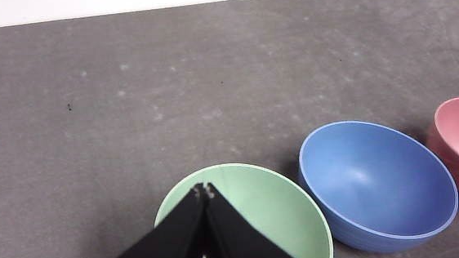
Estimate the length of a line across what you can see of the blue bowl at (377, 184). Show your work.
Real size ≈ 14.8 cm
Edges: (340, 121), (417, 245)
Size in pixels = √((417 − 340)² + (245 − 121)²) = 146 px
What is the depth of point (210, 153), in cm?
48.6
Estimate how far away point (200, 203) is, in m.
0.112
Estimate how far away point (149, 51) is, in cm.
67.0
